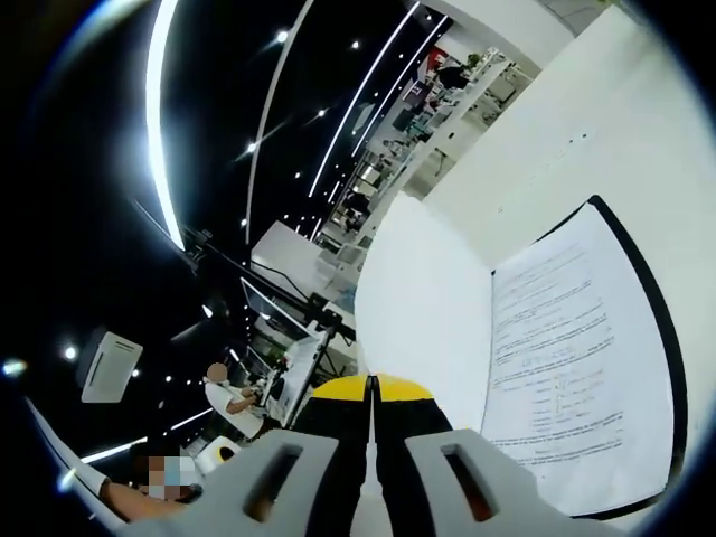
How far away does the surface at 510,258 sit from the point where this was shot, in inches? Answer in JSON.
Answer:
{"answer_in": 11.5}
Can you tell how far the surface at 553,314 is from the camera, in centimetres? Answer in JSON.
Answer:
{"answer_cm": 18.2}
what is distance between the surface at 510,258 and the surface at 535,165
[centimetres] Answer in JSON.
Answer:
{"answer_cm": 23.4}
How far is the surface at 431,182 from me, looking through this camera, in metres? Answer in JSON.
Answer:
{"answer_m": 3.201}
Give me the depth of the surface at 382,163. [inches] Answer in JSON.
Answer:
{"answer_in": 227.3}
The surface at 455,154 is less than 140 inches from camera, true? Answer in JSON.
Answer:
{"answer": true}
